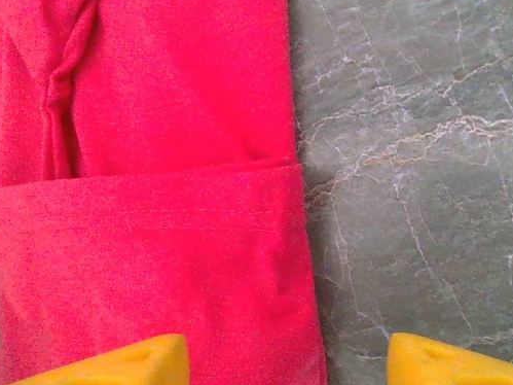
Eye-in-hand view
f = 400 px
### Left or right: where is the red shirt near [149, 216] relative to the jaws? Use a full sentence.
Measured against the claw, the red shirt near [149, 216] lies left.

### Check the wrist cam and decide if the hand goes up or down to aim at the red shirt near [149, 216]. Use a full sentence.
As shown by the wrist cam, the gripper reaches the red shirt near [149, 216] in aim by moving up.

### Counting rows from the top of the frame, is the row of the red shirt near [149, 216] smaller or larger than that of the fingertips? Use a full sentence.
The row number is smaller for the red shirt near [149, 216].

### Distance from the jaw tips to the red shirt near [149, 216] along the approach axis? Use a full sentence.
To be level with the red shirt near [149, 216], the gripper must still advance 4.8 cm.

